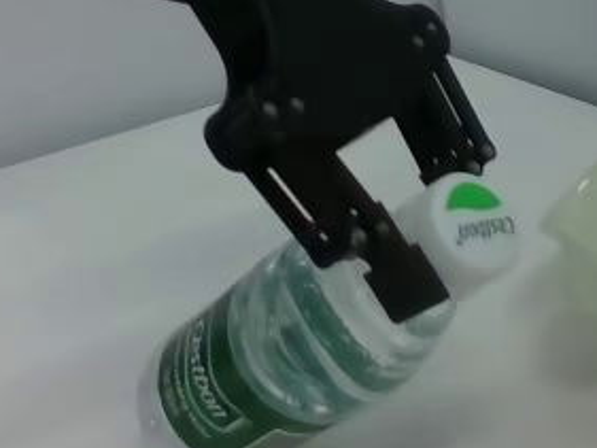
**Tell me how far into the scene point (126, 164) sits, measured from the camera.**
Depth: 84.1 centimeters.

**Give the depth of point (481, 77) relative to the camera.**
Approximately 88.2 centimeters.

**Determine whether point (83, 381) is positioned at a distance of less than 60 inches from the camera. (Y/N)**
Y

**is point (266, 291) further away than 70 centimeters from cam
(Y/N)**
N

